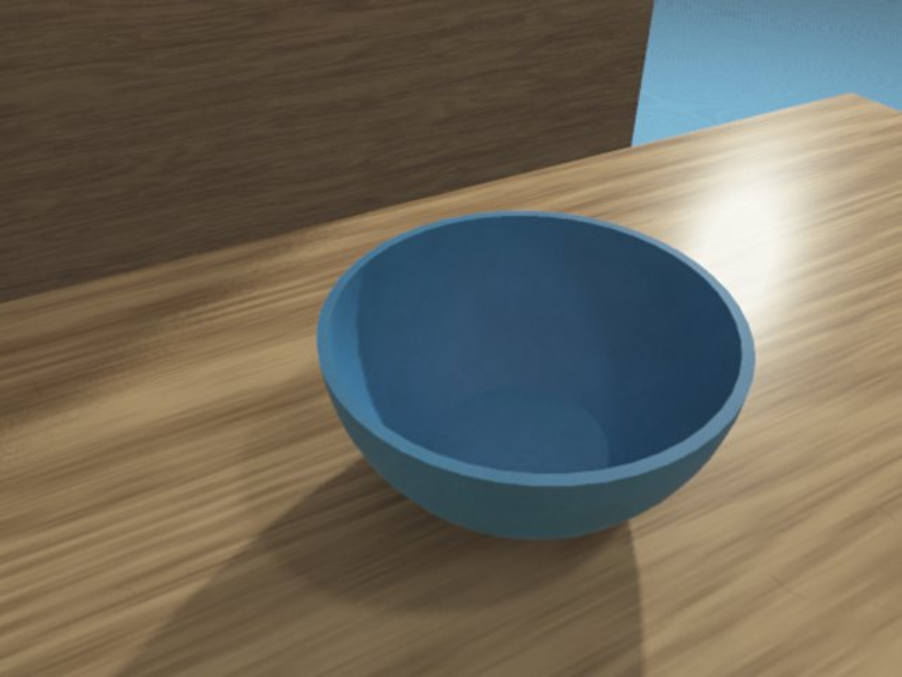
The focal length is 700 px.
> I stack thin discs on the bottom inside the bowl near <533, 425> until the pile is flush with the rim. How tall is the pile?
roughly 0.069 m
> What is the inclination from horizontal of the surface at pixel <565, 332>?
roughly 55 deg
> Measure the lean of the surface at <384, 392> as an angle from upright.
roughly 33 deg
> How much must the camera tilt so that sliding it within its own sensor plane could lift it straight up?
roughly 40 deg
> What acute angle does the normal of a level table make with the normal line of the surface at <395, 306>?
roughly 72 deg
